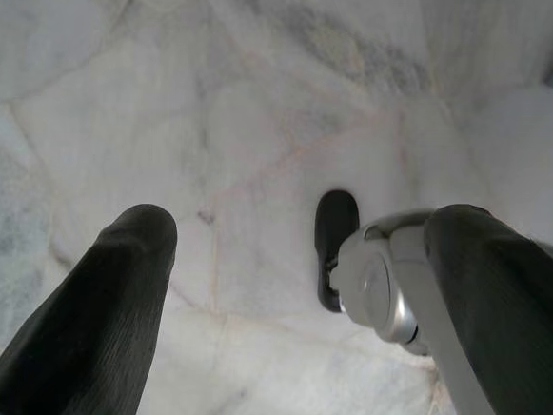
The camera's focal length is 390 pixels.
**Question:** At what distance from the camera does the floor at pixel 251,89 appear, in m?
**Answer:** I'd estimate 0.589 m.

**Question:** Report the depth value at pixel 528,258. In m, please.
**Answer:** Around 0.072 m.

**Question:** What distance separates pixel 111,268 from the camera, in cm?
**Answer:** 7.1 cm, roughly.

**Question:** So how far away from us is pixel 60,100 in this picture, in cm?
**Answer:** That's 59.9 cm.

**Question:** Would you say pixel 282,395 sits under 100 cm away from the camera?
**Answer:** Yes.

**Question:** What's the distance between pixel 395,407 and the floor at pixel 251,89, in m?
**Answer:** The distance is about 0.546 m.

